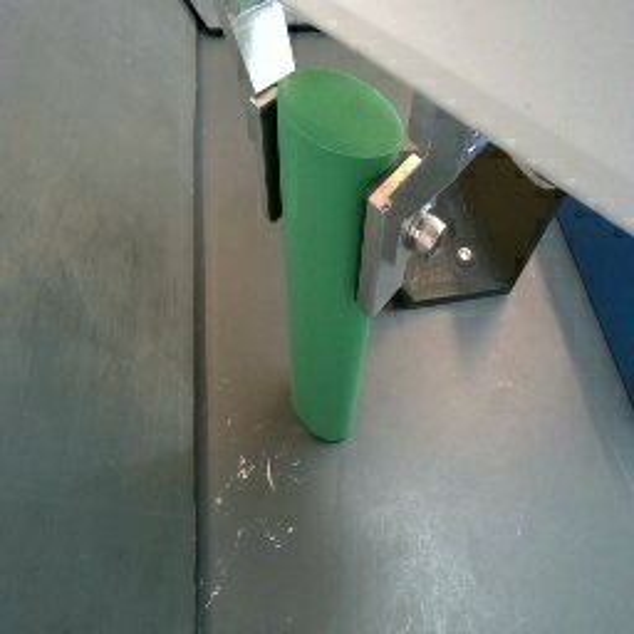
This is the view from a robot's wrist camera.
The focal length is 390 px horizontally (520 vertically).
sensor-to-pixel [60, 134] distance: 22.6 centimeters
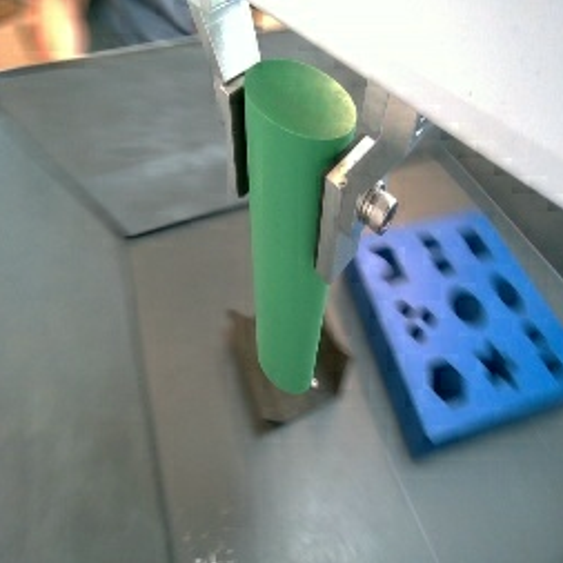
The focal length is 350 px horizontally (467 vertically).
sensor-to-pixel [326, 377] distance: 43.7 centimeters
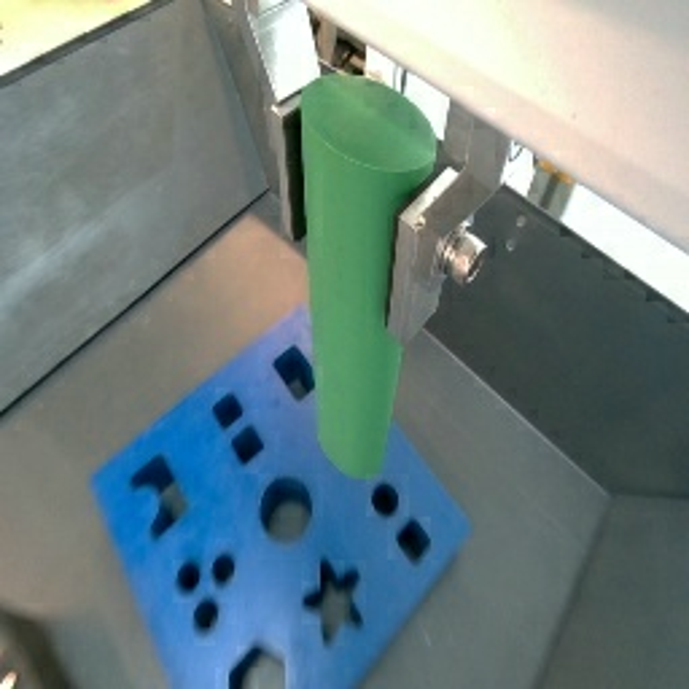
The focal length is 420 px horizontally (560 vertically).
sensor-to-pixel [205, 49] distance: 53.3 centimeters
